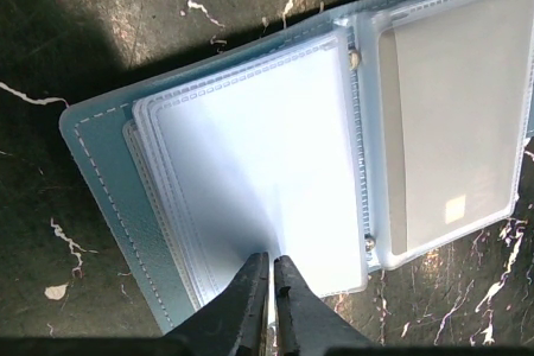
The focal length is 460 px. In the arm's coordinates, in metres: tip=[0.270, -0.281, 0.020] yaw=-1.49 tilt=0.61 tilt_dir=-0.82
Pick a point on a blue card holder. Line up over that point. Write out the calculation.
Blue card holder: at (99, 128)
Spot straight below the gripper: (256, 248)
Offset right in the image ≈ -0.044 m
Offset up in the image ≈ 0.051 m
Image right, in the arm's axes = (cos(yaw), sin(yaw)) = (cos(-1.49), sin(-1.49)) = (0.081, -0.997)
Image up, in the arm's axes = (-sin(yaw), cos(yaw)) = (0.997, 0.081)
Move = offset right × image right + offset up × image up = -0.044 × (0.081, -0.997) + 0.051 × (0.997, 0.081) = (0.047, 0.048) m
Target = tip + move = (0.270, -0.281) + (0.047, 0.048) = (0.317, -0.233) m
Length of the move = √(0.047² + 0.048²) = 0.067 m
Lined up to begin with (within 0.02 m)? 0.067 ≥ 0.02, so no
